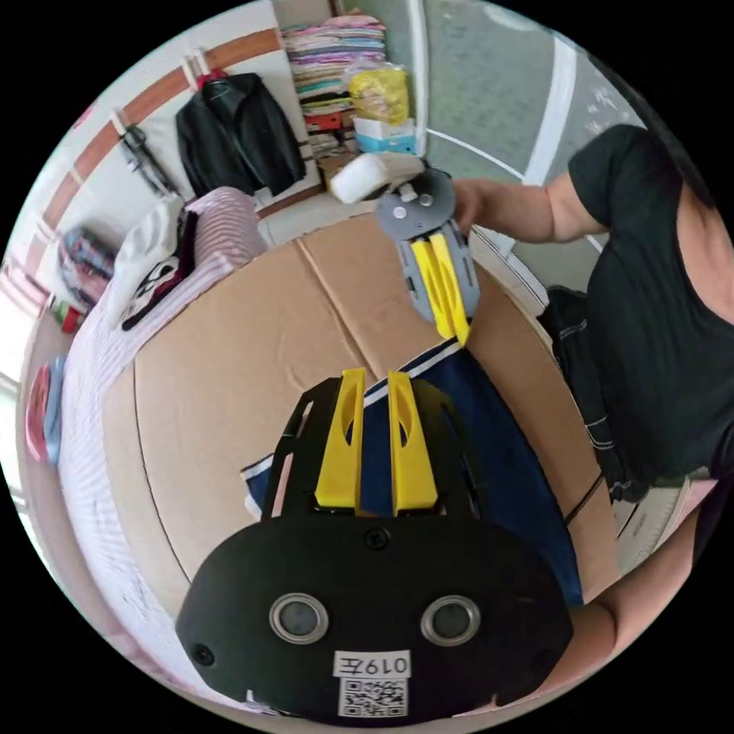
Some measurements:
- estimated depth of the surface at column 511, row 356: 42.4cm
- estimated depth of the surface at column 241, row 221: 77.5cm
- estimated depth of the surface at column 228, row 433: 41.1cm
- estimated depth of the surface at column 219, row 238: 65.9cm
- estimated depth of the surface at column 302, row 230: 168.6cm
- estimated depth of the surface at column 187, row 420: 42.7cm
